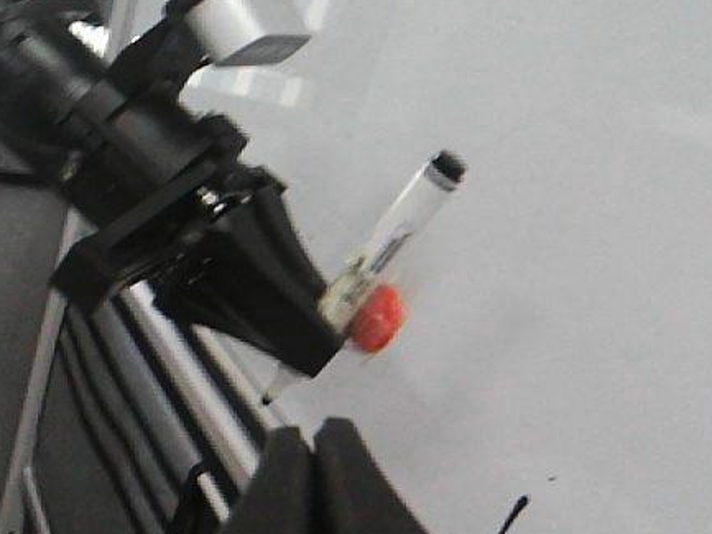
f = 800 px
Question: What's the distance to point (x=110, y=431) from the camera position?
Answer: 81 centimetres

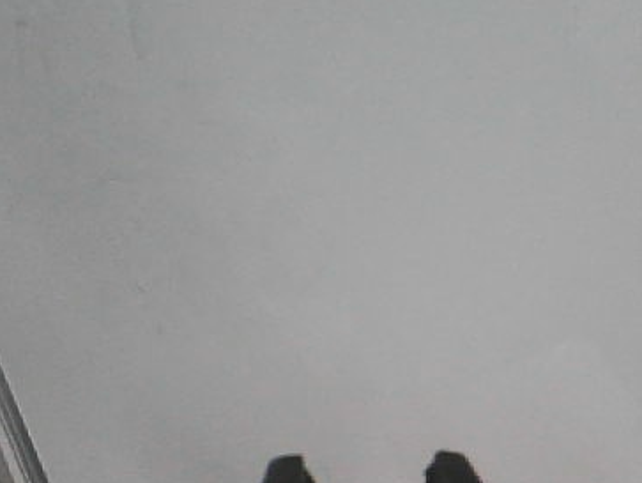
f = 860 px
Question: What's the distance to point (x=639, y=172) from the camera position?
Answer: 18 centimetres

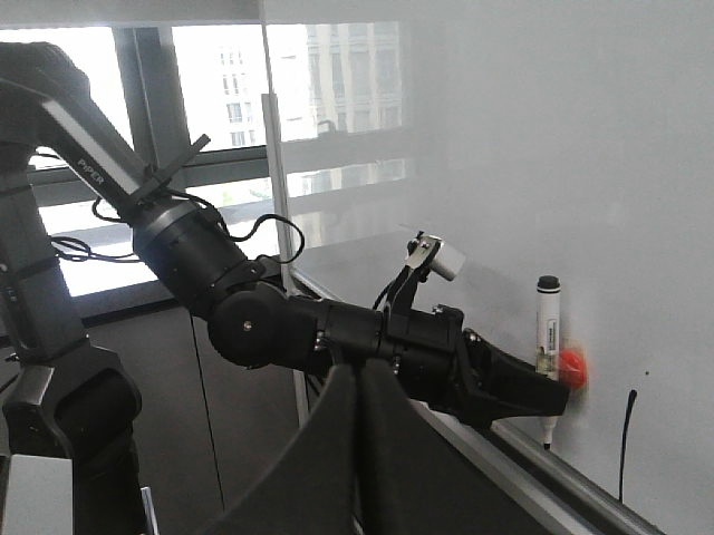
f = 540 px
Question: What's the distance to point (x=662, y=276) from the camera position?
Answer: 32 centimetres

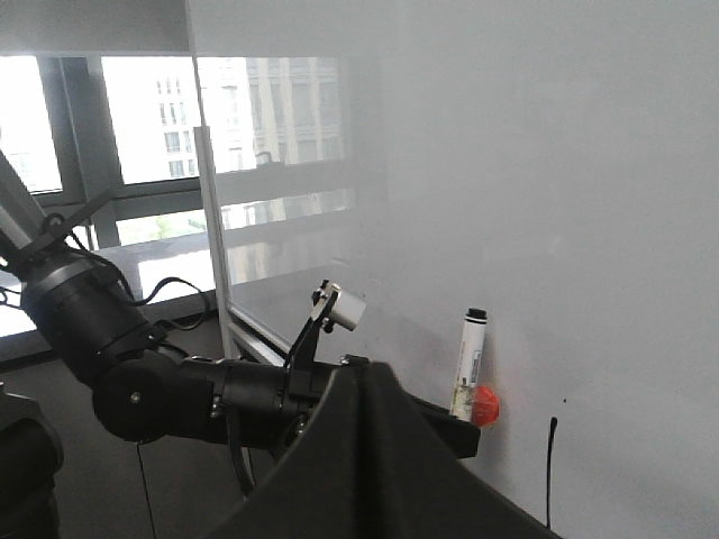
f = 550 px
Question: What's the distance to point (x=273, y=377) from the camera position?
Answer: 37 centimetres

